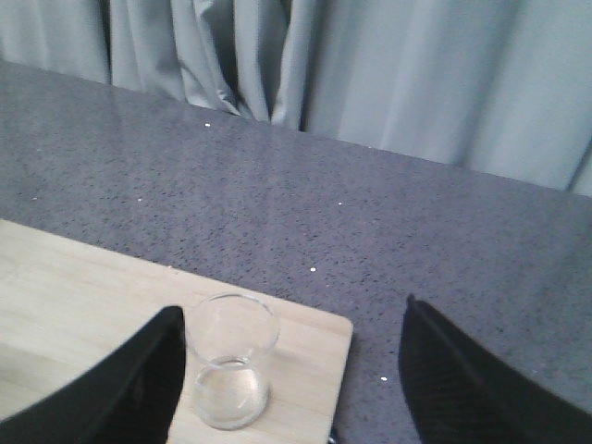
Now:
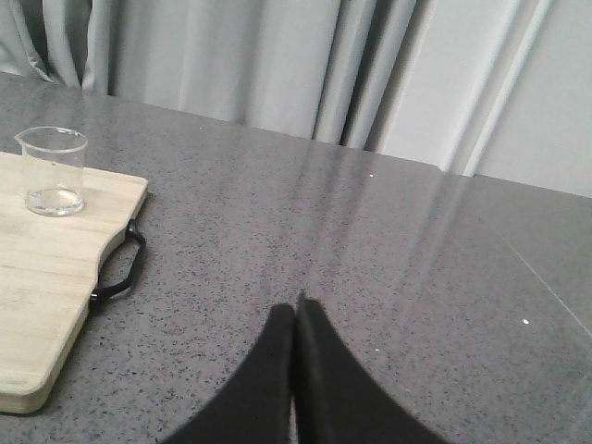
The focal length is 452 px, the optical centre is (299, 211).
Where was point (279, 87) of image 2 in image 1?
[530, 118]
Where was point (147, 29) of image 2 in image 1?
[351, 46]
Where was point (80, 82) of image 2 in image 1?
[270, 115]
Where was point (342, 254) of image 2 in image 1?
out of view
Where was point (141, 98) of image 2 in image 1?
[337, 132]
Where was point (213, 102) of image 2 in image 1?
[428, 138]
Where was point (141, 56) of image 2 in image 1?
[340, 80]
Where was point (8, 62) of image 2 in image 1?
[197, 93]
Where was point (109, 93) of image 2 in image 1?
[300, 129]
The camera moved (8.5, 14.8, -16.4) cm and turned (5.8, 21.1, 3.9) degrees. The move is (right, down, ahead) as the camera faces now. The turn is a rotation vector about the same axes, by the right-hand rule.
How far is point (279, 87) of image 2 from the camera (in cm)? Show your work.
Match in image 1: (530, 118)
Lens distortion: small
With the camera's turn undone = (530, 118) rotated by (-5.8, -21.1, -3.9) degrees = (340, 164)
Shift in y = 164 - 87 = 77 px
Pixels from centre = 164 - 211 = -47 px
Depth = (focal length * move down - pixels from centre * move ahead) / shift = (452 * 14.8 - (-47) * (-16.4)) / 77 = (6689.6 - 770.8) / 77 = 5918.8 / 77 = 76.9 cm
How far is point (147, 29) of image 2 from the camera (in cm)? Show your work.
Match in image 1: (351, 46)
Lens distortion: small
With the camera's turn undone = (351, 46) rotated by (-5.8, -21.1, -3.9) degrees = (173, 95)
Shift in y = 95 - 29 = 66 px
Pixels from centre = 95 - 211 = -116 px
Depth = (focal length * move down - pixels from centre * move ahead) / shift = (452 * 14.8 - (-116) * (-16.4)) / 66 = (6689.6 - 1902.4) / 66 = 4787.2 / 66 = 72.5 cm
